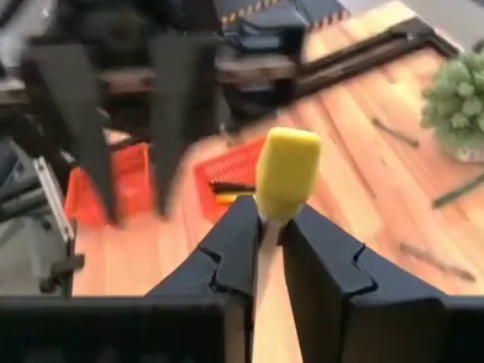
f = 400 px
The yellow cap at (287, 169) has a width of 0.012 meters.
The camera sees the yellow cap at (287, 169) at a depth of 0.079 meters.
